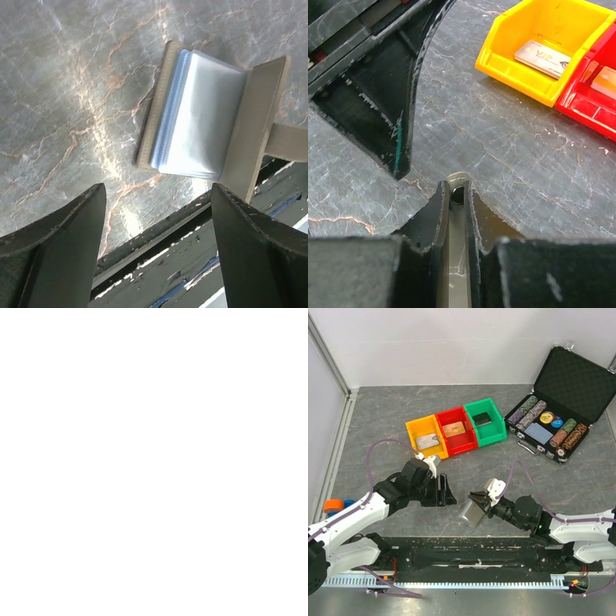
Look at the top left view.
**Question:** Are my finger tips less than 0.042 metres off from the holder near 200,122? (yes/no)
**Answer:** no

